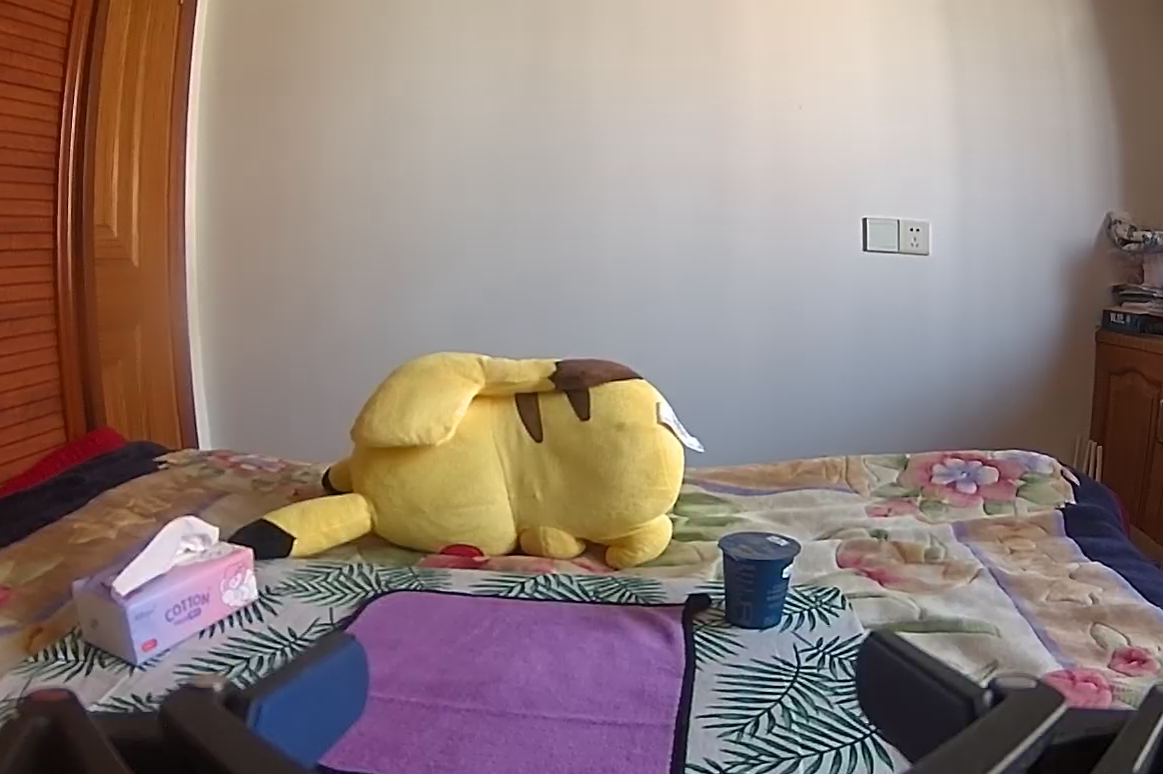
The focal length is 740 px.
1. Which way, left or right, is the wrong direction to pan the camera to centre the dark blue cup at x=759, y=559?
left
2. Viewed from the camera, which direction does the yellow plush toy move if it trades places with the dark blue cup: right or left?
right
